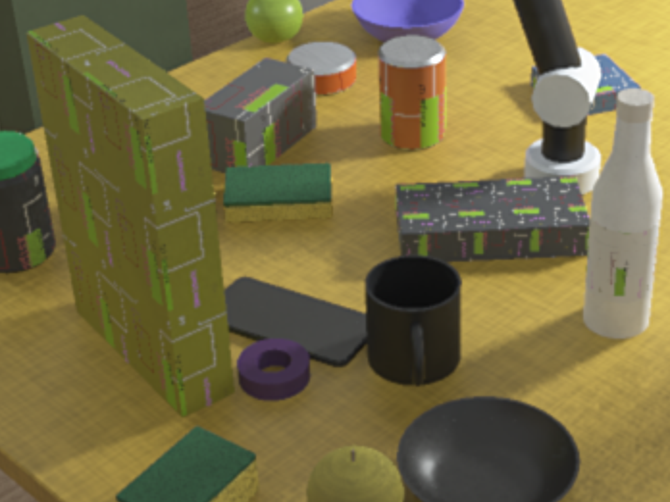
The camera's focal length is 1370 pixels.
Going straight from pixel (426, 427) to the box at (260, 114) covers 0.5 meters.
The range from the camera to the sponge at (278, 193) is 1.4 meters.
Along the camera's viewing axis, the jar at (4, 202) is 1.3 meters out.
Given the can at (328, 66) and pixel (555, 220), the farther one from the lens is the can at (328, 66).
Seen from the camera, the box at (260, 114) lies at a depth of 1.5 meters.
